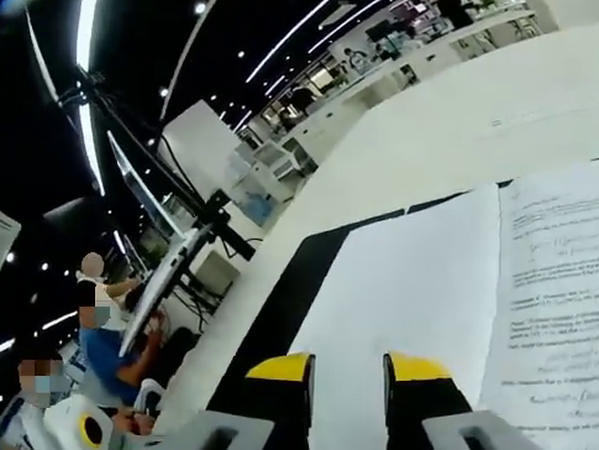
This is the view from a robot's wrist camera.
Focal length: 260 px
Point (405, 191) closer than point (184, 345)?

Yes.

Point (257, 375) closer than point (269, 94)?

Yes.

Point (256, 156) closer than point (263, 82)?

Yes.

